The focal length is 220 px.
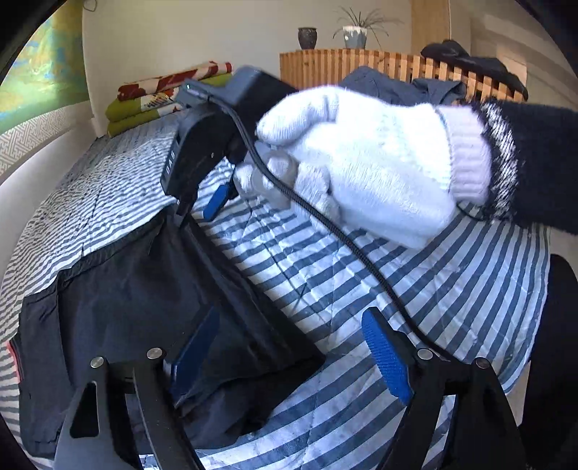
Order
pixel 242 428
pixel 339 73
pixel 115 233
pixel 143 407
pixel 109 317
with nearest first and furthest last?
pixel 143 407 → pixel 242 428 → pixel 109 317 → pixel 115 233 → pixel 339 73

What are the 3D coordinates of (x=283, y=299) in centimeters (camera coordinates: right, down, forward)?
(-0.5, 4.3, 16.8)

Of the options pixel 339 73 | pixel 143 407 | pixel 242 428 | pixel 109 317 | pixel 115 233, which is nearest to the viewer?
pixel 143 407

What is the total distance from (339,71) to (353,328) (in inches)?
49.80

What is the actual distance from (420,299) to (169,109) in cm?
145.5

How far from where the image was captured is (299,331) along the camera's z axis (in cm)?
14.4

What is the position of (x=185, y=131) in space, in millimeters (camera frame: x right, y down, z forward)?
(-64, -70, 114)

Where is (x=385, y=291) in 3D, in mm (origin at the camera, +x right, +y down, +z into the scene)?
(77, 38, 164)

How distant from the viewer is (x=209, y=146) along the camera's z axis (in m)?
0.137

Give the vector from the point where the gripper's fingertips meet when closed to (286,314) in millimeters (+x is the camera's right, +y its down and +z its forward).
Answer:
(-2, 17, 28)

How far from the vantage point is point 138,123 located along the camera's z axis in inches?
37.12

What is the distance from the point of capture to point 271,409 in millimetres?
110

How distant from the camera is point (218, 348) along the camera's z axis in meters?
0.133

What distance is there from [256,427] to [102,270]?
0.222m

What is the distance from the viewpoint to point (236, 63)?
1.156 meters

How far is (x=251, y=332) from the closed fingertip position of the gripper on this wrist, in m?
0.038

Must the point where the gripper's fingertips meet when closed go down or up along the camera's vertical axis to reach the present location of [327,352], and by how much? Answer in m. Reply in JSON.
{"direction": "down", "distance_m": 0.039}

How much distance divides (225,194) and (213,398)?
185 mm

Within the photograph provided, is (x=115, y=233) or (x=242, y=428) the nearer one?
(x=242, y=428)

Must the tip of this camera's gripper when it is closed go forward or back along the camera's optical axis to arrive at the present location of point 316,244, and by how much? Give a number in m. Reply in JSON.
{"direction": "forward", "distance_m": 0.076}

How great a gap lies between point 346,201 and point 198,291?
133 millimetres

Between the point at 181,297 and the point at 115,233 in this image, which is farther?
the point at 115,233

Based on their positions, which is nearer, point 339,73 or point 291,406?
point 291,406

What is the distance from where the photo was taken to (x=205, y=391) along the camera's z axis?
112 millimetres

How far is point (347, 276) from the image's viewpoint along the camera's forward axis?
180 millimetres

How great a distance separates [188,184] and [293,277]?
0.375 ft

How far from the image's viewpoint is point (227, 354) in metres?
0.131
